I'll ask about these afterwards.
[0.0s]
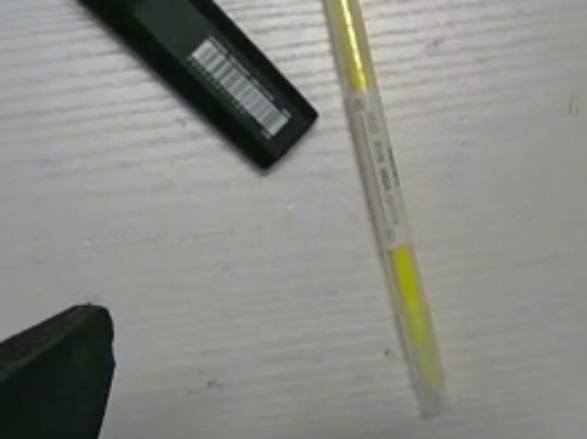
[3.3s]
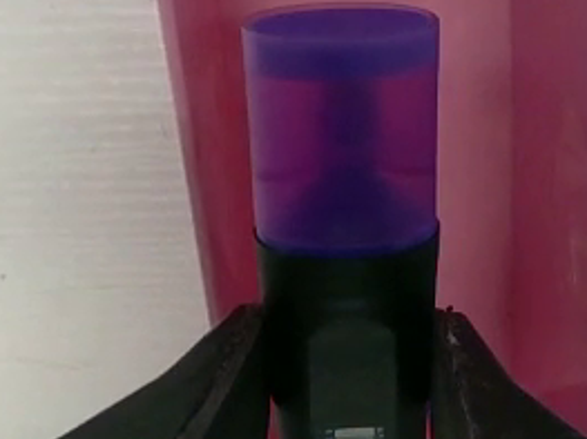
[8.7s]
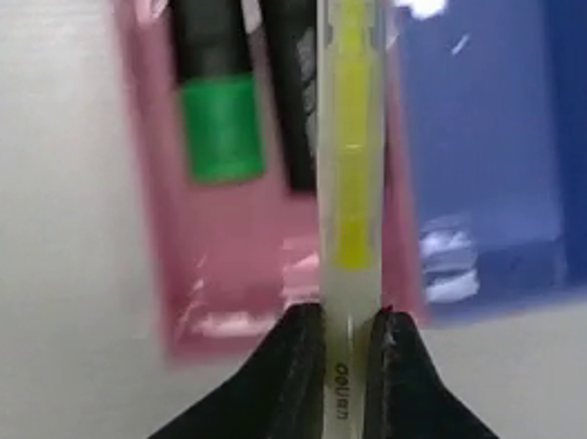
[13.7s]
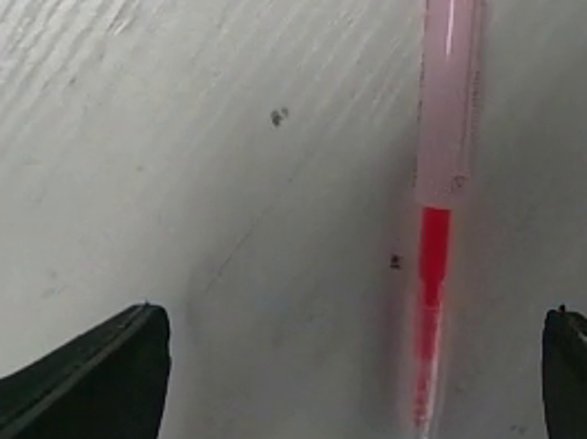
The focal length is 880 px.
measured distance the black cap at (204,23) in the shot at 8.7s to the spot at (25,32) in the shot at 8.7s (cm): 6
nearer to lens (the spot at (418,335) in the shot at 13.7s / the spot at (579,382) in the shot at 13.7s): spot at (579,382) in the shot at 13.7s
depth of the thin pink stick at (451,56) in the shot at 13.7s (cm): 15
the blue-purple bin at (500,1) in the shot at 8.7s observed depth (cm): 31
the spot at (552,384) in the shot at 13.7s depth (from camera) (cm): 14
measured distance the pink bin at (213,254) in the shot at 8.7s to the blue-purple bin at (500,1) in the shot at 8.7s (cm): 14
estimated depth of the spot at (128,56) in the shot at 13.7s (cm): 16
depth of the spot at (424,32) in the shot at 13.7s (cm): 15
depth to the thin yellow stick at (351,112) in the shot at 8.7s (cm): 14
